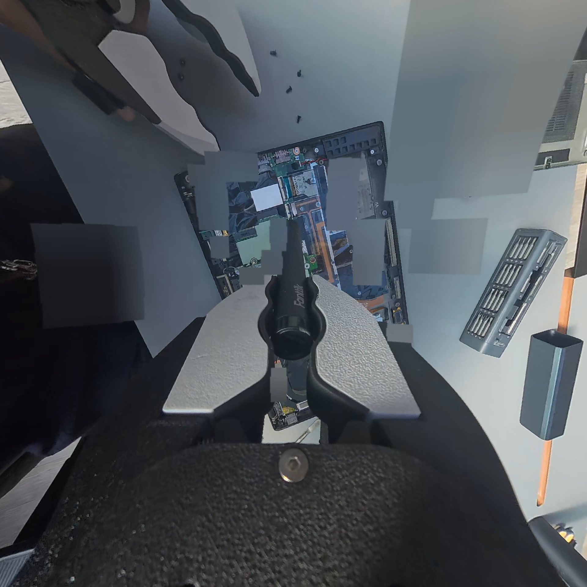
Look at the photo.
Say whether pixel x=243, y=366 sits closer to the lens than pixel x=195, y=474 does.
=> No
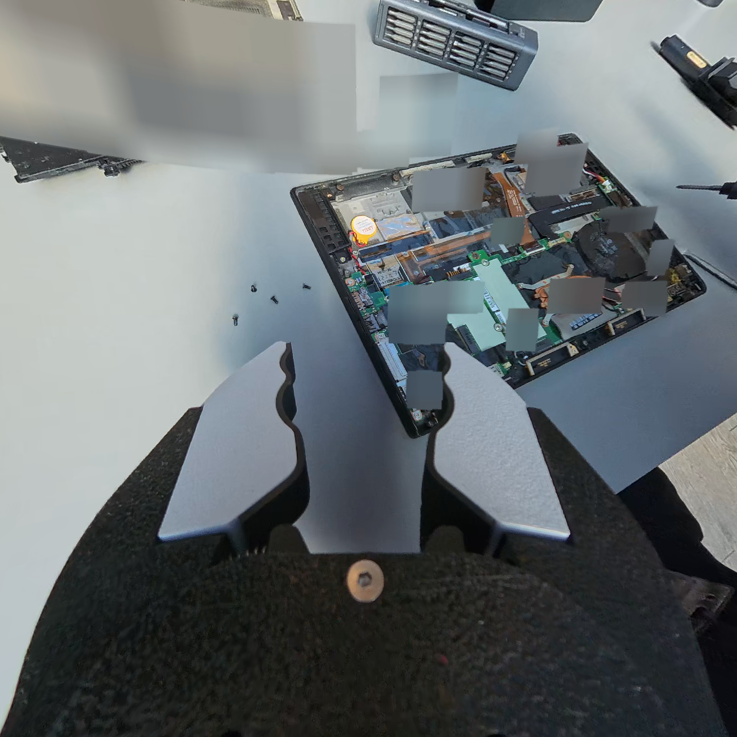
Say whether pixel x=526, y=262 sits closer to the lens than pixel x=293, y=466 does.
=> No
